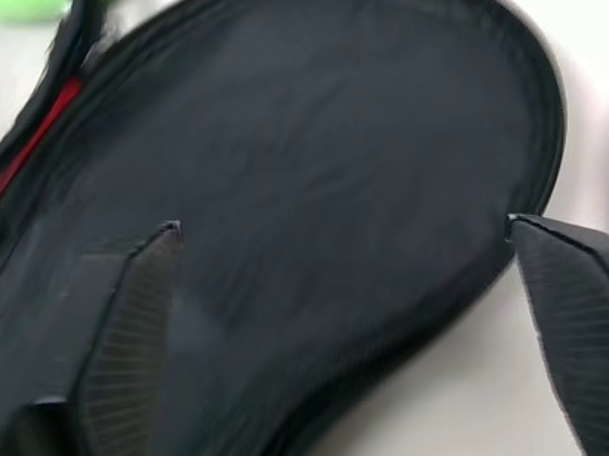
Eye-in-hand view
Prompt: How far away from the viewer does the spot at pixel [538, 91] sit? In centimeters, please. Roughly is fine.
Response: 19

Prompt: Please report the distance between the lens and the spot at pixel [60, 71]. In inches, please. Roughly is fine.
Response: 8

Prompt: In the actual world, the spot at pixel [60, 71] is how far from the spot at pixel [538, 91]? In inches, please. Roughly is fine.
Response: 7

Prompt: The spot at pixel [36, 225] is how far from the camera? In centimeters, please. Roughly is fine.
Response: 19

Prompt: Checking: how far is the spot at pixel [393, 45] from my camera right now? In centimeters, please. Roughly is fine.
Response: 21

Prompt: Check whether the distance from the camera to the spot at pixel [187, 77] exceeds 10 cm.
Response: Yep

